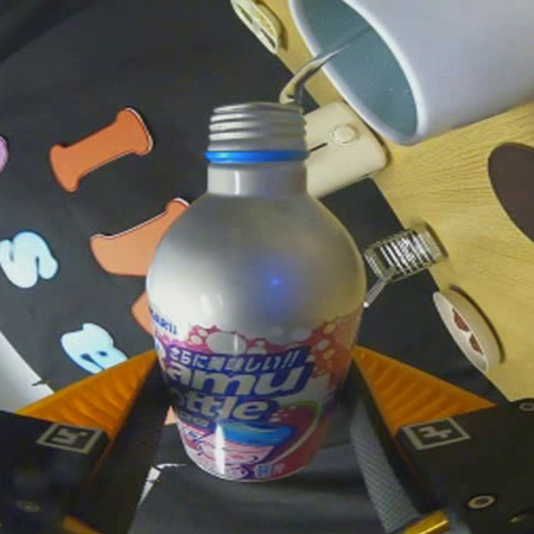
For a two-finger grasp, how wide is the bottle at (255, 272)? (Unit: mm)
61 mm
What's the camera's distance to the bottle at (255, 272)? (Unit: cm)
9.4 cm
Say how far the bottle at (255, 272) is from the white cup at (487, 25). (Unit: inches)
4.0 in
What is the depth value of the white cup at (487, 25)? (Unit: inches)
3.1 in
